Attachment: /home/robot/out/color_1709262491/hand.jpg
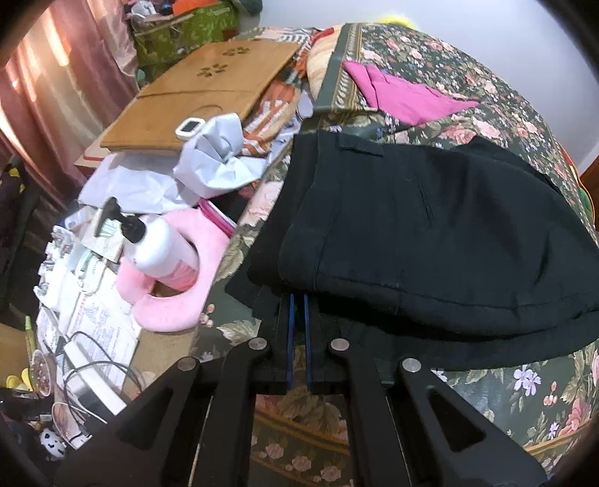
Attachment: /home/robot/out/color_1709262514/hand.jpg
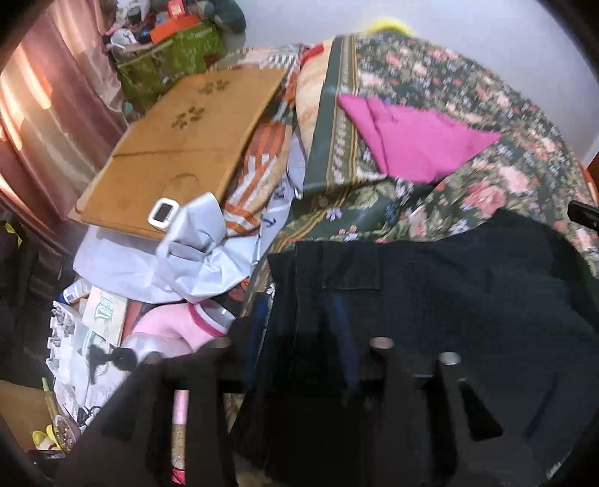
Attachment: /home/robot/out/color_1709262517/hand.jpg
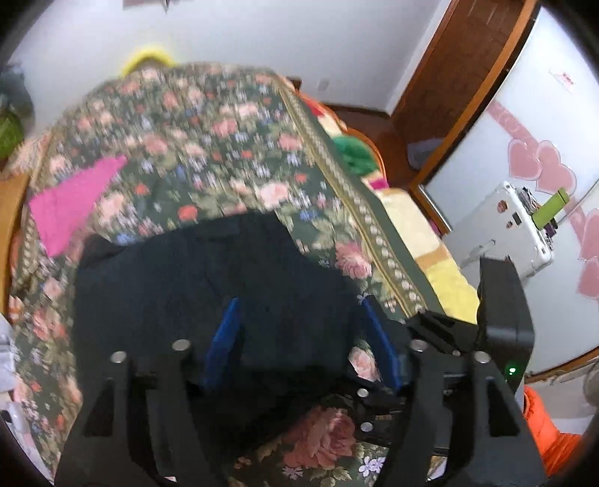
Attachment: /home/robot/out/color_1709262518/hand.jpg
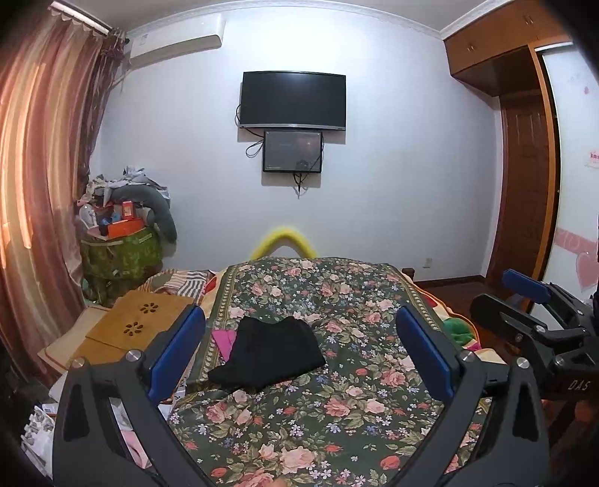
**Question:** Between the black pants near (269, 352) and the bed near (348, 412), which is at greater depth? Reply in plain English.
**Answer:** The black pants sit farther back.

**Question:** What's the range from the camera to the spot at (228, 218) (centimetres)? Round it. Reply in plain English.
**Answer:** I'd estimate 164 centimeters.

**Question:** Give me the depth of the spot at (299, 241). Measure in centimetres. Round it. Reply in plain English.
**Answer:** 170 centimeters from the camera.

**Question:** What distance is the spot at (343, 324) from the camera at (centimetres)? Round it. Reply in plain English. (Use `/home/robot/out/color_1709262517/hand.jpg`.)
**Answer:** The camera is 21 centimeters from the spot at (343, 324).

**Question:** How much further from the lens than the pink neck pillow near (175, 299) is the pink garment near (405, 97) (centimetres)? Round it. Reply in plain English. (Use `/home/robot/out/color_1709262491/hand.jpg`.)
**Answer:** Depth difference is 6 centimeters.

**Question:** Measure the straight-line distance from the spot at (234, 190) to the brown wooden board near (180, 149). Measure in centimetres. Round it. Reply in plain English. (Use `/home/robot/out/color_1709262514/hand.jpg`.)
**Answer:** ~14 centimeters

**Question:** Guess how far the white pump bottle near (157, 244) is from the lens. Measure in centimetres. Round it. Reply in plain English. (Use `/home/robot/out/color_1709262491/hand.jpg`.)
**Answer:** The white pump bottle near (157, 244) sits about 22 centimeters away.

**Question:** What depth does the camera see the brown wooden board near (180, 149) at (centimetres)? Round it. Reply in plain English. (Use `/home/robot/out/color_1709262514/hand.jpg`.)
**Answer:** That's 34 centimeters.

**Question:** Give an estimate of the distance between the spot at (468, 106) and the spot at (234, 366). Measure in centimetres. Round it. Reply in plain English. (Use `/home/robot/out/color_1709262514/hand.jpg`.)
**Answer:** It's about 64 centimeters.

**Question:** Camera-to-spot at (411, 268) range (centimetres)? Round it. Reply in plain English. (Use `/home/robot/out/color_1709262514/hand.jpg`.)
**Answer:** Around 16 centimeters.

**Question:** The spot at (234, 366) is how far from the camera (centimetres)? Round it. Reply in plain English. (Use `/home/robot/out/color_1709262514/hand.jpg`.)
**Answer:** Maybe 7 centimeters.

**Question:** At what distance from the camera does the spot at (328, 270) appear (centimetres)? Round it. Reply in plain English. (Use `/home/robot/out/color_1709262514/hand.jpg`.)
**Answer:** The spot at (328, 270) sits about 17 centimeters away.

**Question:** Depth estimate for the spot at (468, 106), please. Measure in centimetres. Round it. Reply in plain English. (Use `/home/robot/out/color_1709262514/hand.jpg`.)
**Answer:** That's 37 centimeters.

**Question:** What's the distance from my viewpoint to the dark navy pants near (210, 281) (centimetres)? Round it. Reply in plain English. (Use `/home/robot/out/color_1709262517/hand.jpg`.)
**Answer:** Roughly 20 centimeters from the viewpoint.

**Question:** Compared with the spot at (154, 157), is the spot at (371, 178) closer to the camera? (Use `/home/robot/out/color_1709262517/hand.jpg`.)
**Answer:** No.

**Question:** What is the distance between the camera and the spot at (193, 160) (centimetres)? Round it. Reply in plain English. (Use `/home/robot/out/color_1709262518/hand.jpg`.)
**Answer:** The camera is 149 centimeters from the spot at (193, 160).

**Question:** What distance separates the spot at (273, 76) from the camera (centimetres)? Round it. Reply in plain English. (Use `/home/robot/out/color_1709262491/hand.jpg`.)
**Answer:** 40 centimeters or so.

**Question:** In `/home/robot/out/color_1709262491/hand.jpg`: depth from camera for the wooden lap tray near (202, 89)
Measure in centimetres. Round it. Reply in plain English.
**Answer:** Estimated at 37 centimeters.

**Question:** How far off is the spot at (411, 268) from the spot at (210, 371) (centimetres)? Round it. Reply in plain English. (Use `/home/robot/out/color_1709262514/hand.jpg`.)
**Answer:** I get 16 centimeters.

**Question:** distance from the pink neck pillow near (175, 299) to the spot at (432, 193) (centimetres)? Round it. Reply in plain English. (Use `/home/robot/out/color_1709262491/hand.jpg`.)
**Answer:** approx 32 centimeters

